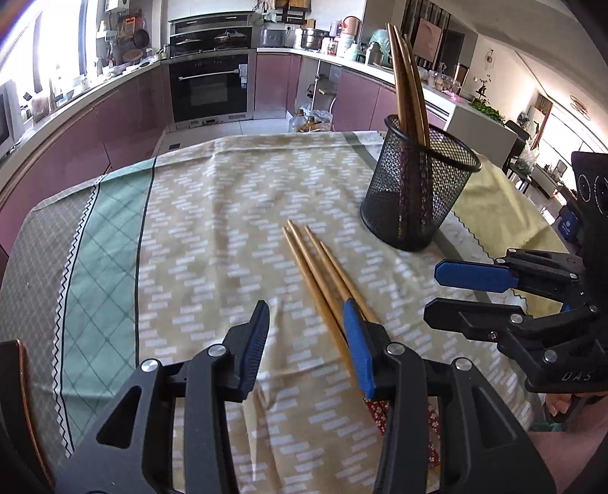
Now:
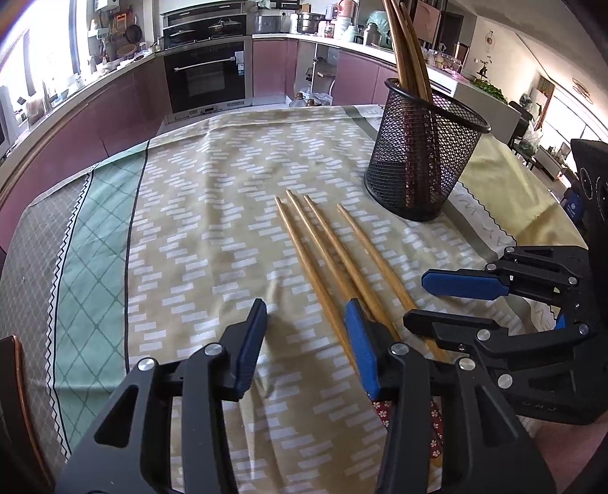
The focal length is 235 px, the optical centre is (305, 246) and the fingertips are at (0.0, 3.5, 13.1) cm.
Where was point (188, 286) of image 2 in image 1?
[197, 307]
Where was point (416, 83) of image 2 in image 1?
[414, 122]
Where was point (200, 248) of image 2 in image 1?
[207, 272]
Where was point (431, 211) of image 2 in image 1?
[422, 242]
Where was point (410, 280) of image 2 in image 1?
[398, 307]
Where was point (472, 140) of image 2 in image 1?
[464, 176]
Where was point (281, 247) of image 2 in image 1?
[282, 275]
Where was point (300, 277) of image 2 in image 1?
[299, 303]
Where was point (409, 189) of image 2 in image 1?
[402, 221]
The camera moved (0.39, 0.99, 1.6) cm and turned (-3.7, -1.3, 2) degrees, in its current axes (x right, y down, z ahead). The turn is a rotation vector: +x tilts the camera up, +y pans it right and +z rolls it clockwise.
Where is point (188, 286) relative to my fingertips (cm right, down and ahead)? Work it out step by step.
Same point in image 1: (197, 307)
Lens distortion: large, but it mostly cancels out here
Corrected for the turn = (197, 307) rotated by (3.7, 1.3, -2) degrees = (207, 294)
Shift in x = 207 - 188 = 19 px
Pixels from centre = 207 - 305 = -98 px
Depth = (focal length * move right - pixels from centre * move ahead) / shift = (235 * 0.39 - (-98) * 1.6) / 19 = (91.65 - (-156.8)) / 19 = 248.45 / 19 = 13.1 cm
Right of the camera ≈ -7.2 cm
Down from the camera ≈ 2.5 cm
Offset = (right, down, depth) - fingertips = (-7.2, 2.5, 13.1) - (0.0, 3.5, 13.1) = (-7.2, -1.0, 0.0) cm
Between the fingers? no
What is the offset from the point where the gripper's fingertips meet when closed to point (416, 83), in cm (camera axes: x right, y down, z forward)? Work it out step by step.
Same point in image 1: (414, 122)
Lens distortion: too large to triangulate
Depth ≈ 14.6 cm
Right of the camera ≈ 9.4 cm
Down from the camera ≈ -13.7 cm
Offset = (right, down, depth) - fingertips = (9.4, -13.7, 14.6) - (0.0, 3.5, 13.1) = (9.4, -17.2, 1.5) cm
Between the fingers? no
